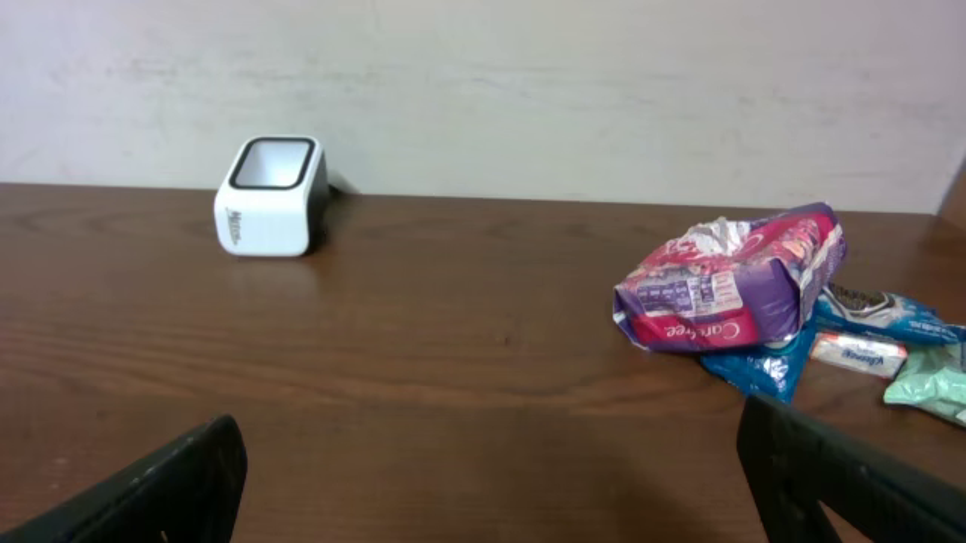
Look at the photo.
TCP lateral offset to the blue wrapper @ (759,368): right: 18.8 cm
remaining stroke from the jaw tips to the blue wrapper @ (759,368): 20.0 cm
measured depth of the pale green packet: 31.3 cm
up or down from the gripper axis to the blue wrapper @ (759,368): down
